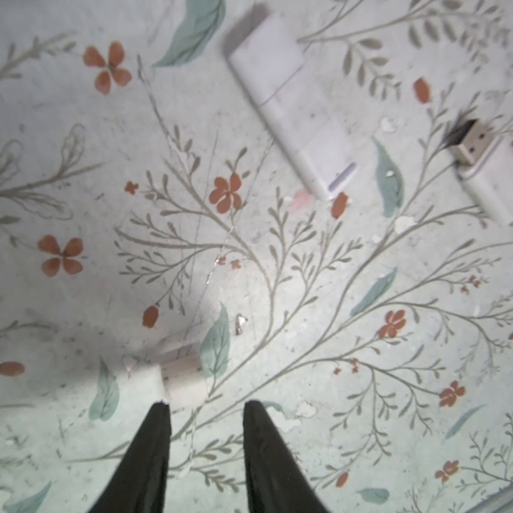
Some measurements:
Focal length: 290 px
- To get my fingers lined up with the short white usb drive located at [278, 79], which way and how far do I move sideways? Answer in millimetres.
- 21 mm right.
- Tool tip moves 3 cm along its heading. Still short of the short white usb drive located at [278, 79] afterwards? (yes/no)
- Yes.
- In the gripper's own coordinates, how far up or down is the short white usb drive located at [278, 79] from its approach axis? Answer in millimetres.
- 93 mm up.
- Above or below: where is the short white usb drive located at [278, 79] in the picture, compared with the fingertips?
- Above.
